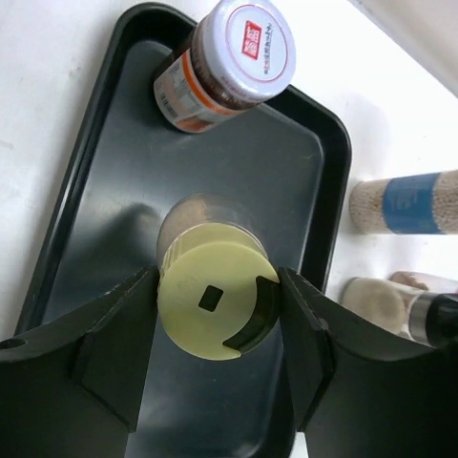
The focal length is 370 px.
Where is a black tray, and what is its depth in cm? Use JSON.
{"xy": [74, 223], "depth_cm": 25.2}
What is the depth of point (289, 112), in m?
0.347
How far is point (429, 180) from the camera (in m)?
0.332
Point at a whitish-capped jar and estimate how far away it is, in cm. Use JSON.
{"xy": [241, 48], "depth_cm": 21.1}
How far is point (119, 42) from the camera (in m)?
0.248
